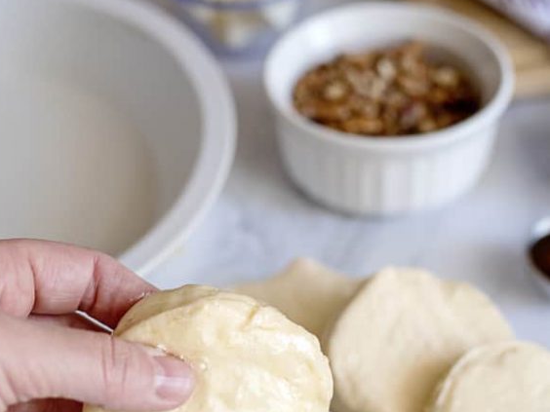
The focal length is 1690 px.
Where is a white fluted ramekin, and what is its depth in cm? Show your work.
Pixel: (387, 157)
Edge pixels: (278, 133), (512, 85)
Size in the image = √((512 − 278)² + (133 − 85)²) = 239 px
Physical size ≈ 10.0 cm
Distance from the camera = focal length × physical size ÷ size in the image = 1690 × 10.0 ÷ 239 = 70.7 cm
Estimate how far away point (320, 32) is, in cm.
74.8
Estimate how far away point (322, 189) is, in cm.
70.9
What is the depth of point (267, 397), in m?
0.48
